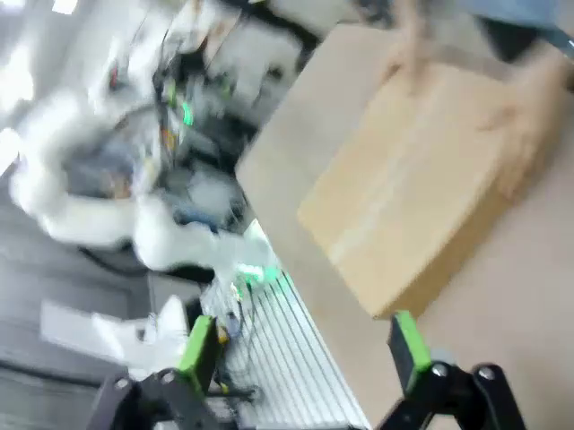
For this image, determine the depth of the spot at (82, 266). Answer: 3497 millimetres.
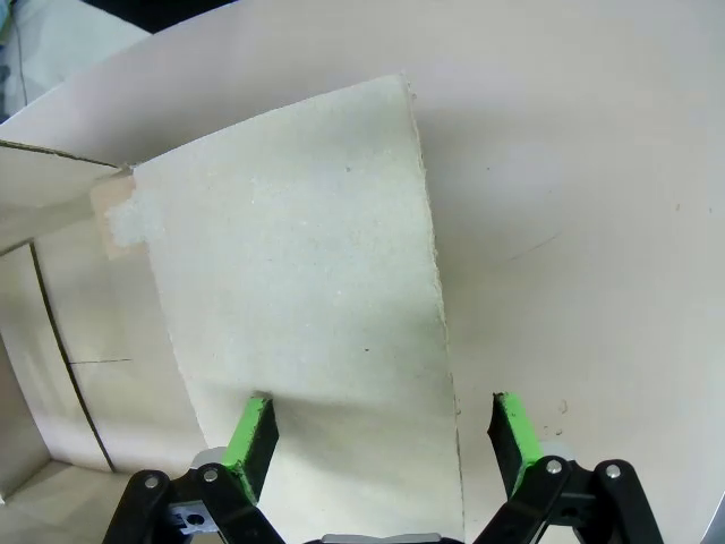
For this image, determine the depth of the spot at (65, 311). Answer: 299 millimetres.
